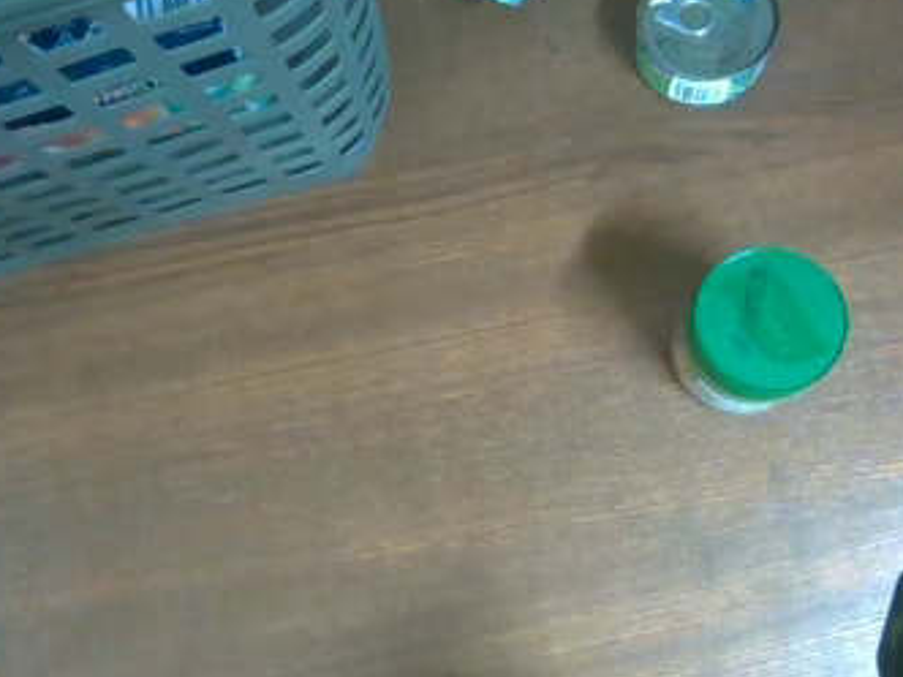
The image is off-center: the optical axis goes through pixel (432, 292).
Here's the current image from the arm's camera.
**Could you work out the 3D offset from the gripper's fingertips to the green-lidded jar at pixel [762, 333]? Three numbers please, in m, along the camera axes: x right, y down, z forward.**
(0.144, -0.018, 0.288)

